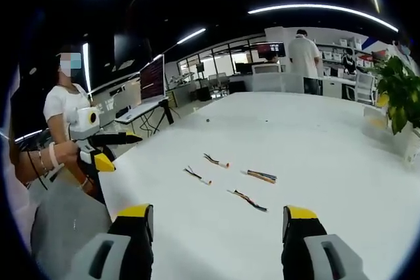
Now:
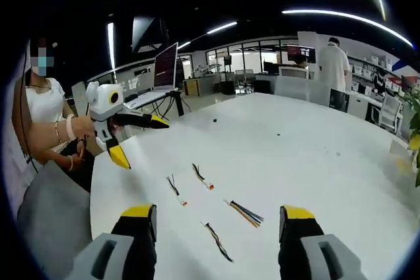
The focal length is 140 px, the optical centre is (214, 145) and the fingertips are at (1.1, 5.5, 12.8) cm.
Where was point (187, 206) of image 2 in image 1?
[212, 184]
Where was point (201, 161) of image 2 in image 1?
[209, 151]
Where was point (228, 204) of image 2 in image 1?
[246, 173]
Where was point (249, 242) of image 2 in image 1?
[272, 194]
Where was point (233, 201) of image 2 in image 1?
[249, 170]
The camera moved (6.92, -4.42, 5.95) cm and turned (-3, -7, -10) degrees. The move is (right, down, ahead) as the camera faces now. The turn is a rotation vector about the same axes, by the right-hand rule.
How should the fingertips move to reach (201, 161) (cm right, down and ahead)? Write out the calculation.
Same point in image 1: (209, 151)
Lens distortion: small
With the camera's turn undone = (209, 151) rotated by (3, 7, 10) degrees = (226, 144)
Parallax in x = 226 - 201 = 25 px
Pixels from centre = 226 - 214 = 12 px
Depth = (focal length * move right - pixels from centre * move ahead) / parallax = (140 * 6.92 - 12 * 5.95) / 25 = (968.8 - 71.4) / 25 = 897.4 / 25 = 35.9 cm
Right of the camera ≈ -3.5 cm
Down from the camera ≈ 4.2 cm
Offset = (right, down, depth) - fingertips = (-3.5, 4.2, 35.9) - (1.1, 5.5, 12.8) = (-4.6, -1.3, 23.1) cm
Between the fingers? no
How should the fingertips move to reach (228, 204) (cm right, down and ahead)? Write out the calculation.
Same point in image 1: (246, 173)
Lens distortion: too large to triangulate
Depth by eye ≈ 23.4 cm
Right of the camera ≈ 2.5 cm
Down from the camera ≈ 10.6 cm
Offset = (right, down, depth) - fingertips = (2.5, 10.6, 23.4) - (1.1, 5.5, 12.8) = (1.4, 5.1, 10.6) cm
Between the fingers? no
